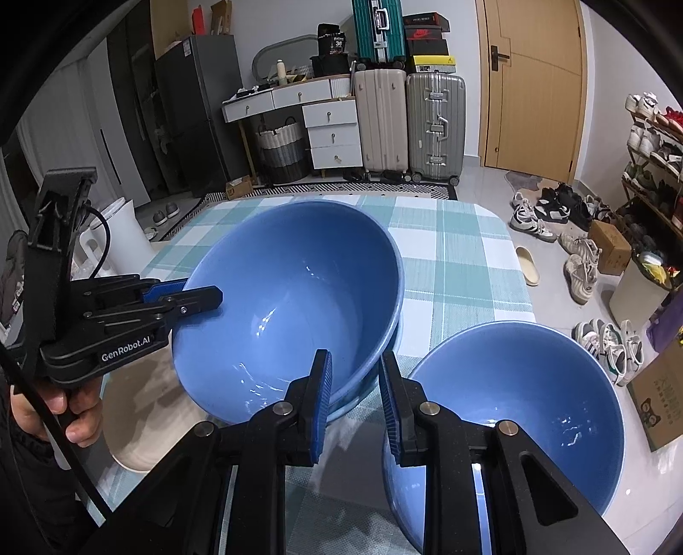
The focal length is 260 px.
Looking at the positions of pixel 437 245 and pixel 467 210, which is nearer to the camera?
pixel 437 245

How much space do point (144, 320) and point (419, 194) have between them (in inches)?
59.25

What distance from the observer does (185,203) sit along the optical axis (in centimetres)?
191.1

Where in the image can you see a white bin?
[630,297]

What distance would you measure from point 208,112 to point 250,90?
34.5cm

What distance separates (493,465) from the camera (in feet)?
0.181

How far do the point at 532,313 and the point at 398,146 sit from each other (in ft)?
4.863

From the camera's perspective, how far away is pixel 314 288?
210 mm

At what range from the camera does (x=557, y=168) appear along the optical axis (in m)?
1.535

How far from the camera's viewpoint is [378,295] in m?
0.164

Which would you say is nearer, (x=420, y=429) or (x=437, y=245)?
(x=420, y=429)

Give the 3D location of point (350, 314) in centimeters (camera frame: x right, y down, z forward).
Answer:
(-0.3, 1.5, 19.0)

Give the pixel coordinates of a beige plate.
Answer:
(136,418)

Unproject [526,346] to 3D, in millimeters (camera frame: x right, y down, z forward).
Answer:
(122, 37, 153)

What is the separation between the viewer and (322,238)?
7.68 inches

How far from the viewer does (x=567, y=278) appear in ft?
2.790

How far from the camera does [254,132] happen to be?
168.7 centimetres

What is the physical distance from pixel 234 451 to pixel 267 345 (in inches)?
5.88

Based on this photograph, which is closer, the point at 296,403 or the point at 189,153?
the point at 296,403
